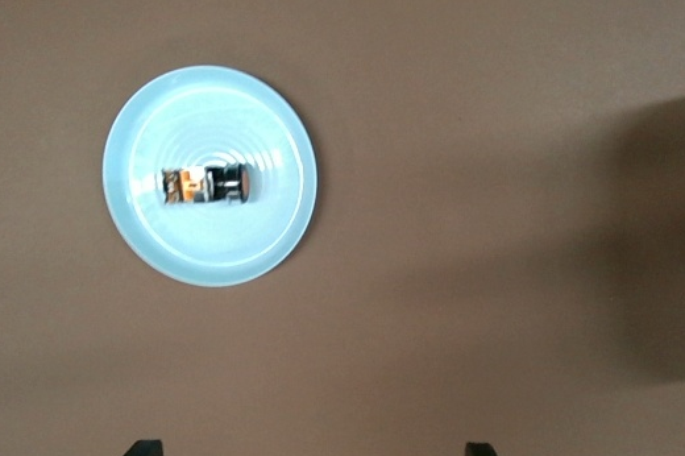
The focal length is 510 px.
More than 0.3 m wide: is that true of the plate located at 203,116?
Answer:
No.
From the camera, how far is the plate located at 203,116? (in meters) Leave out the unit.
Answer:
0.436
